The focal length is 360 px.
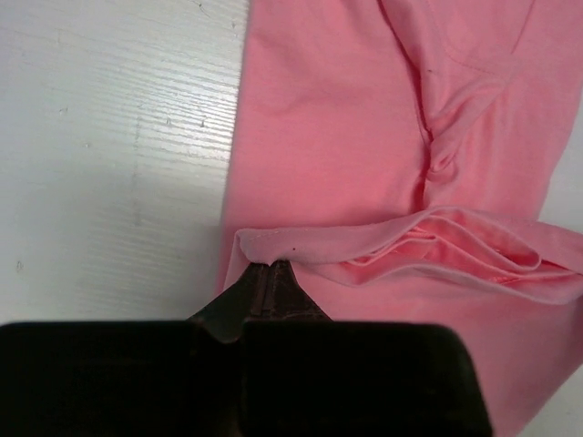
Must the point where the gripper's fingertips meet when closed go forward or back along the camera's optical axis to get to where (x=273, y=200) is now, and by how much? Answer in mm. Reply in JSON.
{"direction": "forward", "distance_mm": 52}

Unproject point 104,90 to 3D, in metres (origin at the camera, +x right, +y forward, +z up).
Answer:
(-0.092, 0.180, 0.067)

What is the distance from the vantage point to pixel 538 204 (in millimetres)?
224

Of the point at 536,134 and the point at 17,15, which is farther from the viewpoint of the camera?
the point at 536,134

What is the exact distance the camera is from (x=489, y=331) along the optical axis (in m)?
0.214

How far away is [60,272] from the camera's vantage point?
0.188m

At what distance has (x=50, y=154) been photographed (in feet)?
0.590

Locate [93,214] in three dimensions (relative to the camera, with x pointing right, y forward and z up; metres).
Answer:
(-0.101, 0.187, 0.004)

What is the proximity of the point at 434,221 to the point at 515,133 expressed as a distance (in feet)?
0.254

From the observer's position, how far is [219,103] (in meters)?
0.191

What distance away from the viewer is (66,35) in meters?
0.174

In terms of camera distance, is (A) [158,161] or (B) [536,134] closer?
(A) [158,161]

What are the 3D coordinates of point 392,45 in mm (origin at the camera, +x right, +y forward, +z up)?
(60, 198, 99)

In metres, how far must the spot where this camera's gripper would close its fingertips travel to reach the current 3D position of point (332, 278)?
0.056

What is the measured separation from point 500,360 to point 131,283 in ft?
0.735

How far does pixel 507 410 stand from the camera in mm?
223

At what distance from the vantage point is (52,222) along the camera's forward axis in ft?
0.604

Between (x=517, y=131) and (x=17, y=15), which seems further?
(x=517, y=131)

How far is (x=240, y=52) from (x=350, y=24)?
62mm

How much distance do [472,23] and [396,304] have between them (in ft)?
0.553

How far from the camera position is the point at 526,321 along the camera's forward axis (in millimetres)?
212

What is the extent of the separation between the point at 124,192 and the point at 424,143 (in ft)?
0.558

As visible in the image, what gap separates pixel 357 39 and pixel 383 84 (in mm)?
28

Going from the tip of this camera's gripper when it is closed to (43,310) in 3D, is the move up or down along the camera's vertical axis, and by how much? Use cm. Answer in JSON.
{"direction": "down", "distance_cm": 3.1}

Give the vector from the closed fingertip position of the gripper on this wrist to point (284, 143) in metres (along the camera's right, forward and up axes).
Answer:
(0.005, 0.050, 0.061)
